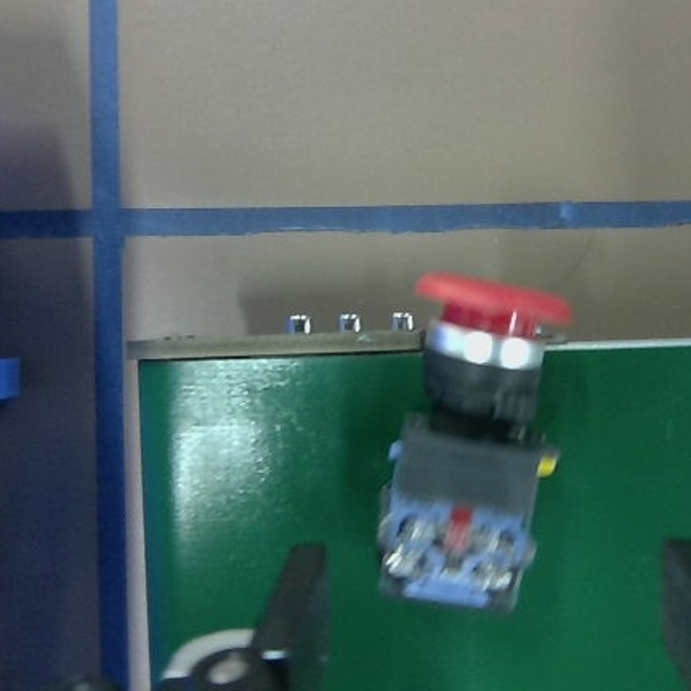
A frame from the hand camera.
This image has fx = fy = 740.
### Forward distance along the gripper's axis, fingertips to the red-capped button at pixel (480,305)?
About 4.9 centimeters along the axis.

